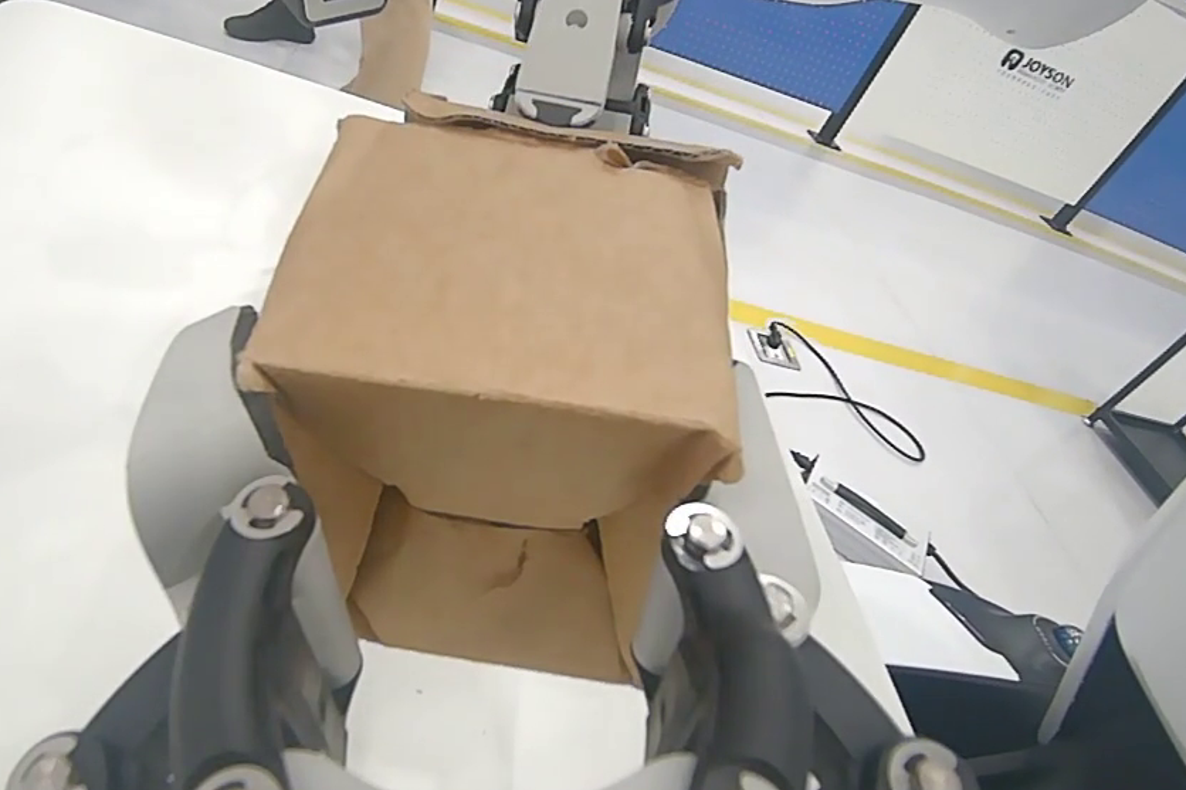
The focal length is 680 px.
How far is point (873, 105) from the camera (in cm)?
315.9
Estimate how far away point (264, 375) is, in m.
0.10
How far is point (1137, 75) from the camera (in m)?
2.98
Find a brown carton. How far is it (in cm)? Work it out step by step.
Position in the image: (494, 339)
Edges: (250, 343), (739, 431)
Size in the image = √((739 - 250)² + (431 - 343)²) = 497 px
Actual size ≈ 7.5 cm
Distance = focal length · actual size / size in the image = 680 · 7.5 / 497 = 10.3 cm
